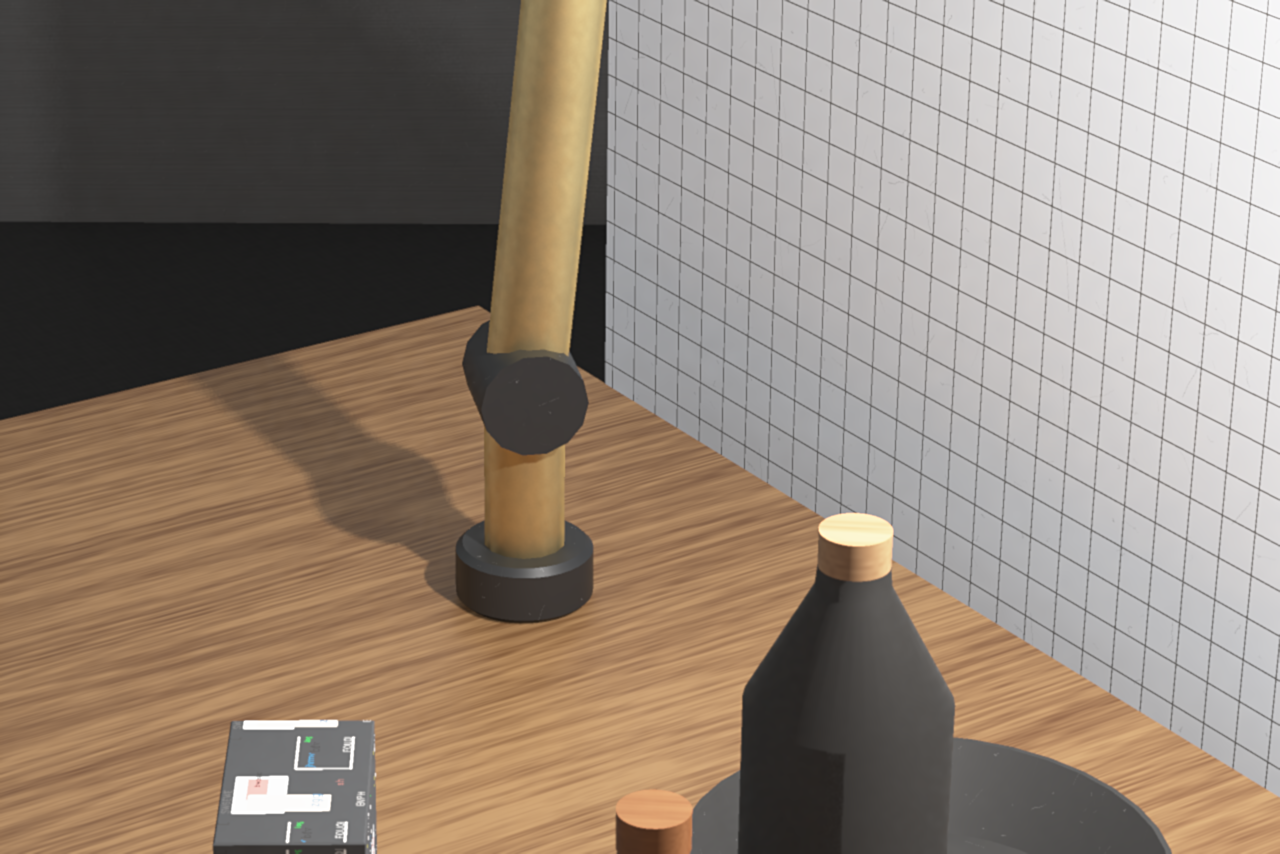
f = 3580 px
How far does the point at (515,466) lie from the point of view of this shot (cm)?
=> ~201 cm
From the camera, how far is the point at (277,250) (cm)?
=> ~501 cm
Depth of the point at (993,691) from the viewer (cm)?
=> ~197 cm
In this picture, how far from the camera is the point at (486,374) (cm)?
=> ~198 cm
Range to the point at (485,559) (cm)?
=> ~203 cm
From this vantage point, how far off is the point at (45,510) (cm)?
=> ~216 cm
